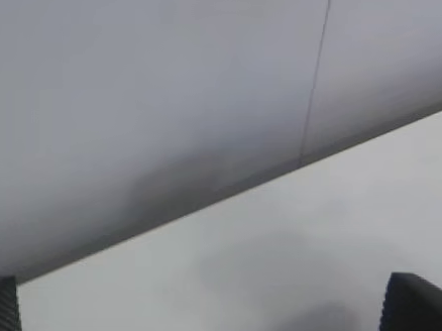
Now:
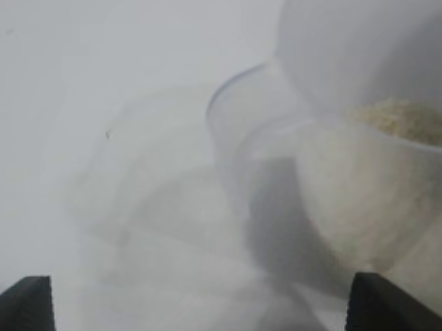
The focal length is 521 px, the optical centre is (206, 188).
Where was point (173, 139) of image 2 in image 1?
out of view
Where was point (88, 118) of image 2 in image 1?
out of view
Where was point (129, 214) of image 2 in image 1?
out of view
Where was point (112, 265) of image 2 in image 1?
out of view
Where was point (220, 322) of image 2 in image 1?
out of view
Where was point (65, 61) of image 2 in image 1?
out of view
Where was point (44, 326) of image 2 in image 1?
on the gripper
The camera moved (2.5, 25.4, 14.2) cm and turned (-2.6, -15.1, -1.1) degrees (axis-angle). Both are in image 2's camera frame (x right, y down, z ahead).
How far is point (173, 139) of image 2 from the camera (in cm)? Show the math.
In image 1: out of view, so can't triangulate
Depth: about 20.9 cm
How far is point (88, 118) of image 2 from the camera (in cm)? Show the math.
In image 1: out of view, so can't triangulate
Depth: about 22.6 cm
